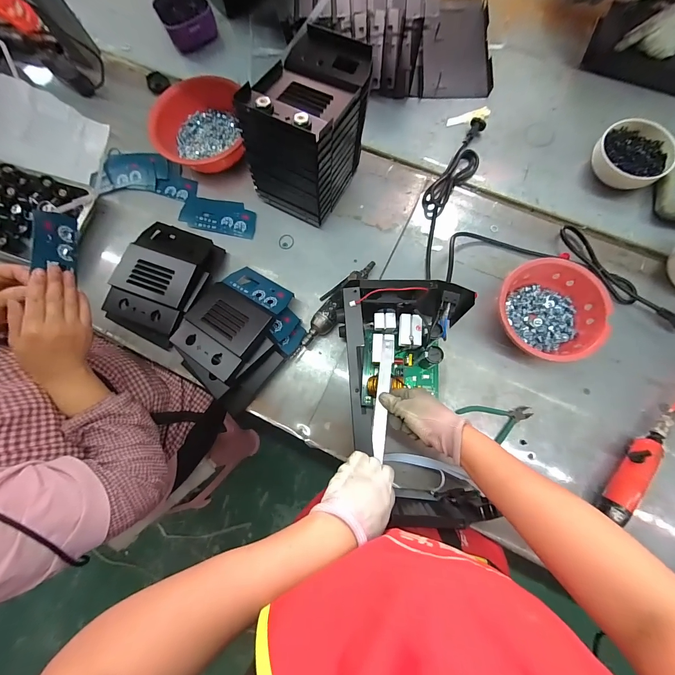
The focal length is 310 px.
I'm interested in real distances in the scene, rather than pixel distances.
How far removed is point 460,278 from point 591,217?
0.305 m

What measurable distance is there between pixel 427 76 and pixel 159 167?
65.5cm

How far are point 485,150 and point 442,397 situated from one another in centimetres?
57.0

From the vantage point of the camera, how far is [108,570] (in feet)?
4.656

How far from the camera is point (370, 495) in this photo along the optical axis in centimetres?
35.2

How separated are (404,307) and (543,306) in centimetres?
28.5

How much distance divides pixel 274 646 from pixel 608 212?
89.8 cm

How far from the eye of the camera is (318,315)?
0.587m

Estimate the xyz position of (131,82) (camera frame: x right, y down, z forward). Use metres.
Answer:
(-0.514, -0.635, 0.776)

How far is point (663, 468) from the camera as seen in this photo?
528mm

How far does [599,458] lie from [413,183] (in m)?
0.629

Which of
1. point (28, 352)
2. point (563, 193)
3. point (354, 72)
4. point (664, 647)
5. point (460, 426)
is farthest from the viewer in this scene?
point (563, 193)

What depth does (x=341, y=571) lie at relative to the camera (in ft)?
0.893

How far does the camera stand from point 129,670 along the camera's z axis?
21.9 cm

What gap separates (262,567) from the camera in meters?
0.275

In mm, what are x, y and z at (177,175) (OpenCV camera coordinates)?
(-368, -371, 713)

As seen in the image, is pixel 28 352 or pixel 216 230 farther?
pixel 216 230

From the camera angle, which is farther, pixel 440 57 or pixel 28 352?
pixel 440 57

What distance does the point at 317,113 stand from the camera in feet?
1.662

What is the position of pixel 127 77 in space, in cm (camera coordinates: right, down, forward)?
(-52.2, -64.6, 77.2)

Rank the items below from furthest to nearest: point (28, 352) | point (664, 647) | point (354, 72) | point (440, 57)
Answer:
1. point (440, 57)
2. point (354, 72)
3. point (28, 352)
4. point (664, 647)

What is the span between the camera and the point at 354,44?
52.2 cm

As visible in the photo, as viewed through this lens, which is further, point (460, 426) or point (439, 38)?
point (439, 38)
